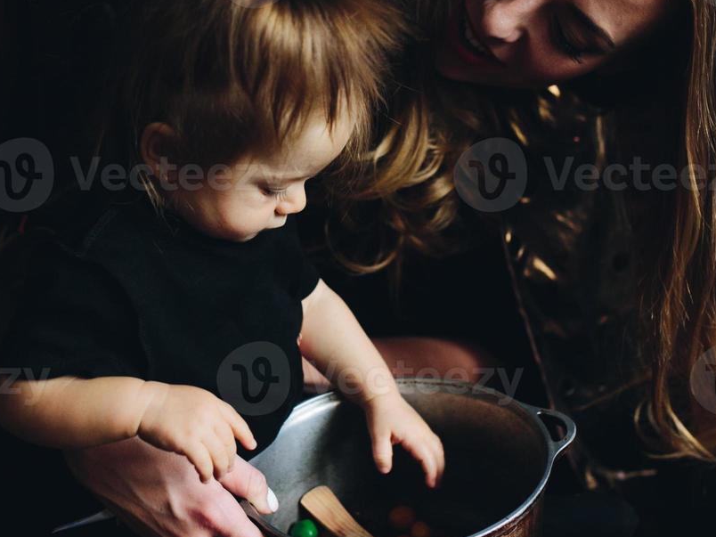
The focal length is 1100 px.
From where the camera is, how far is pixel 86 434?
82 centimetres

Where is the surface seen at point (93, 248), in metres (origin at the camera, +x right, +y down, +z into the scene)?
(-0.21, -0.02, 0.85)

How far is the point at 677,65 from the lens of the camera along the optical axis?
110 centimetres

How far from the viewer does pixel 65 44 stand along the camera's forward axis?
1.30 metres

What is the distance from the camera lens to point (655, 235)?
116cm

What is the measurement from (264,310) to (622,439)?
654 mm

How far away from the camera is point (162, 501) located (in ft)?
3.05

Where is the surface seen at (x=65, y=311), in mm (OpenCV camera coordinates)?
(-224, 33, 838)

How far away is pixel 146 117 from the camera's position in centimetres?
84

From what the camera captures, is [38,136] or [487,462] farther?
[38,136]

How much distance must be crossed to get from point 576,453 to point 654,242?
0.31 m

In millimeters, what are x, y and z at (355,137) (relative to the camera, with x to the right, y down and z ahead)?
(-2, -109, 911)

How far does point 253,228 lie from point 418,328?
51 cm

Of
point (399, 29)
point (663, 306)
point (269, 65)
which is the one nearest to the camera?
point (269, 65)

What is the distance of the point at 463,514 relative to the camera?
105 centimetres

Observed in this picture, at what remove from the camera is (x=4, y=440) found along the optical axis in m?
1.11

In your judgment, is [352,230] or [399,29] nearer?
[399,29]

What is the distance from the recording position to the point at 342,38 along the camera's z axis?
0.78 m

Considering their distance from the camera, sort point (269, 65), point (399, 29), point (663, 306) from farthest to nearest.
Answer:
point (663, 306), point (399, 29), point (269, 65)

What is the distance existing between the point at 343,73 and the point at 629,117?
667 mm

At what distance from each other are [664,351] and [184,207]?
0.55 meters

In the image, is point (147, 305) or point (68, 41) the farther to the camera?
point (68, 41)

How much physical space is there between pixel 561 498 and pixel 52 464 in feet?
1.83
